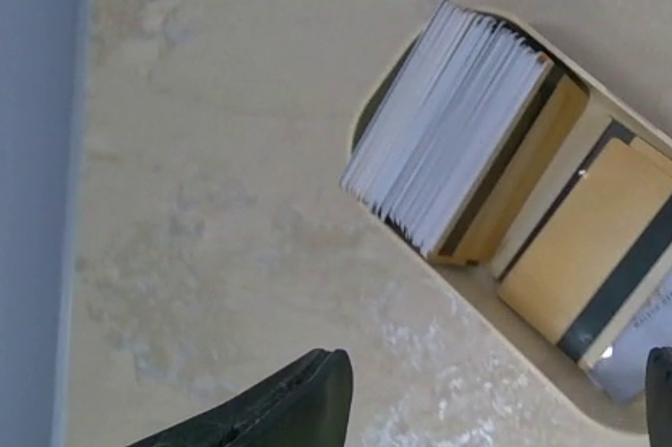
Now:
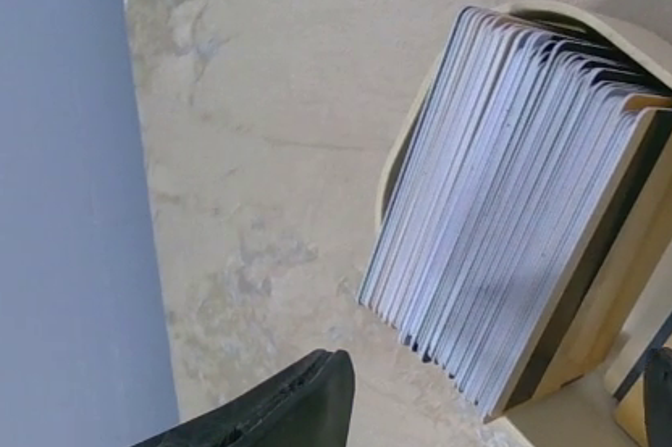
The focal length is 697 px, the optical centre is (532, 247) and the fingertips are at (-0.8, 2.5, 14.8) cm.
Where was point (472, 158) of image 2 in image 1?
[439, 87]
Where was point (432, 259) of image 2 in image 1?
[403, 146]
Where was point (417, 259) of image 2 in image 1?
[392, 147]
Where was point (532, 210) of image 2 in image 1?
[476, 116]
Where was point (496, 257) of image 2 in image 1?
[449, 145]
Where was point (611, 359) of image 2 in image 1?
[497, 254]
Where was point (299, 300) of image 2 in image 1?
[231, 238]
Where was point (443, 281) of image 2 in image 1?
[409, 161]
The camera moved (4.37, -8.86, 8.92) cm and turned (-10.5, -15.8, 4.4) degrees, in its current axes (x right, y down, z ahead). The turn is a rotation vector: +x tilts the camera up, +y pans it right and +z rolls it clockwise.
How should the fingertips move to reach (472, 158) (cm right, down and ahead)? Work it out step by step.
In image 1: (439, 87)
Lens distortion: small
Corrected for the turn = (439, 87) rotated by (10.5, 15.8, -4.4) degrees = (615, -55)
Disparity in y = -55 - 158 = -213 px
Pixels from centre = -55 - 247 = -302 px
Depth = (focal length * move down - pixels from centre * move ahead) / disparity = (697 * (-8.86) - (-302) * 8.92) / (-213) = (-6175.42 - (-2693.84)) / (-213) = -3481.58 / (-213) = 16.3 cm
Right of the camera = (x - centre x) * depth / focal length = (472 - 532) * 16.3 / 697 = -1.4 cm
Down from the camera = (y - centre y) * depth / focal length = (158 - 247) * 16.3 / 697 = -2.1 cm
From the fingertips = (right, down, depth) - fingertips = (-1.4, -2.1, 16.3) - (-0.8, 2.5, 14.8) = (-0.6, -4.6, 1.5) cm
If I closed now, would that point be between the fingertips? no
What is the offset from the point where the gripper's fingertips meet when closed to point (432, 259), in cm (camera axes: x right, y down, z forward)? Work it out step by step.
In image 1: (403, 146)
Lens distortion: small
Corrected for the turn = (403, 146) rotated by (10.5, 15.8, -4.4) degrees = (583, 16)
Disparity in y = 16 - 259 = -243 px
Pixels from centre = 16 - 247 = -231 px
Depth = (focal length * move down - pixels from centre * move ahead) / disparity = (697 * (-8.86) - (-231) * 8.92) / (-243) = (-6175.42 - (-2060.52)) / (-243) = -4114.9 / (-243) = 16.9 cm
Right of the camera = (x - centre x) * depth / focal length = (432 - 532) * 16.9 / 697 = -2.4 cm
Down from the camera = (y - centre y) * depth / focal length = (259 - 247) * 16.9 / 697 = 0.3 cm
From the fingertips = (right, down, depth) - fingertips = (-2.4, 0.3, 16.9) - (-0.8, 2.5, 14.8) = (-1.6, -2.2, 2.1) cm
If I closed now, would that point be between the fingertips? no
